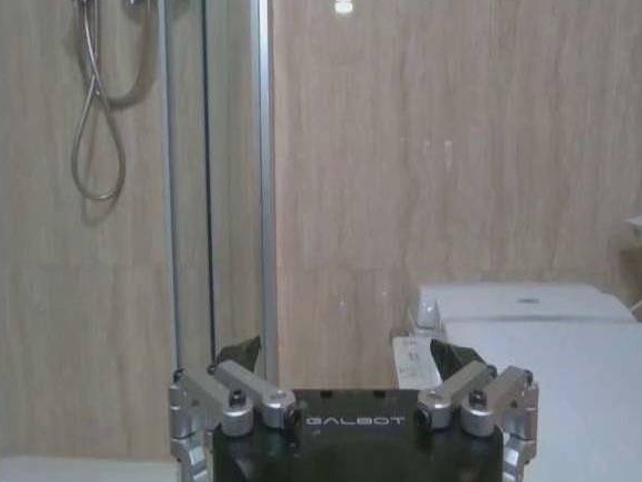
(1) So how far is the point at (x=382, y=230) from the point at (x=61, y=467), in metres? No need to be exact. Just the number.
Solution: 1.06
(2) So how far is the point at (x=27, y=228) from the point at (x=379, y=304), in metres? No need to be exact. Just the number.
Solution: 1.02
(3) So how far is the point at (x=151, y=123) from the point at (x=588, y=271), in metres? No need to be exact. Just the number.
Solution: 1.23
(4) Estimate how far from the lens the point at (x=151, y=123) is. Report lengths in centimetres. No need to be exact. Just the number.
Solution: 100
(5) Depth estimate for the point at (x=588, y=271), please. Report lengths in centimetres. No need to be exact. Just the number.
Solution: 93
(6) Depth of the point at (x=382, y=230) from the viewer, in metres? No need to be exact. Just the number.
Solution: 0.98
